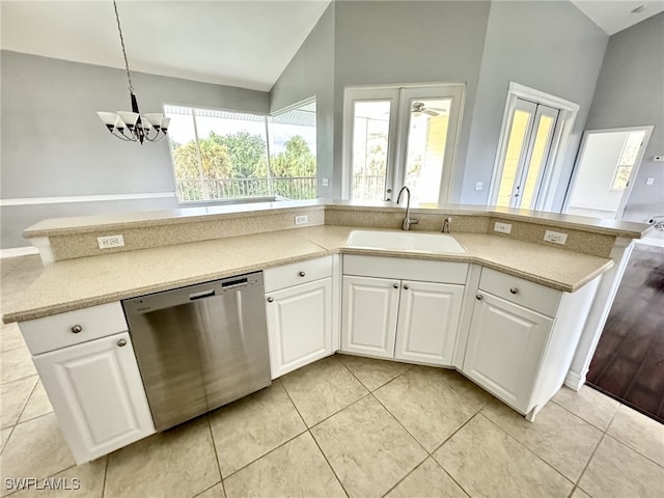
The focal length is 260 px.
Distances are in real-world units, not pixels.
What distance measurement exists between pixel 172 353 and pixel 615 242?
2.33 m

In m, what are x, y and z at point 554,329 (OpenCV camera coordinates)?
(1.07, 0.39, 1.24)

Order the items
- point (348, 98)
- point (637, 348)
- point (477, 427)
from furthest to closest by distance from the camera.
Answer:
point (348, 98) > point (637, 348) > point (477, 427)

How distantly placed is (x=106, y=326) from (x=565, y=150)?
20.8 feet

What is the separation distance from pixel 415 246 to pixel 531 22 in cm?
339

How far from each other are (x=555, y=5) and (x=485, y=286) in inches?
166

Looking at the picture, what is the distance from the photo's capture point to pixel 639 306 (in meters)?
2.62

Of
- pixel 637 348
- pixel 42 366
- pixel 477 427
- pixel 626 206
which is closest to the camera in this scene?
pixel 42 366

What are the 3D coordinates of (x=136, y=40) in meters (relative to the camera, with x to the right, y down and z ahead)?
(-2.67, -2.84, 3.52)

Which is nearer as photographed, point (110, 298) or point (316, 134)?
point (110, 298)

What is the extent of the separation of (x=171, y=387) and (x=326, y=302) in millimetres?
905

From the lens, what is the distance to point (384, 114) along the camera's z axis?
335 centimetres

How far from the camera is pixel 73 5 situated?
113 inches

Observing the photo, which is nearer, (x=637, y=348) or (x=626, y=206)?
(x=637, y=348)

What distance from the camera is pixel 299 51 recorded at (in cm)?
398

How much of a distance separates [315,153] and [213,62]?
89.6 inches

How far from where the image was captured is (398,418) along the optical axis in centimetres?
146

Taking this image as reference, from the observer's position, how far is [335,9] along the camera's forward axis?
2994 mm

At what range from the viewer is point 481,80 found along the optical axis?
2926 millimetres

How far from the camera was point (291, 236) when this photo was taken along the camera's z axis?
1819 millimetres

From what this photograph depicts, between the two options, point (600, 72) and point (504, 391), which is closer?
point (504, 391)

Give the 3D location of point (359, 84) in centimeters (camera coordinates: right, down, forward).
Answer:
(34, -205, 321)

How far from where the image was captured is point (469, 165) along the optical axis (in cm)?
322
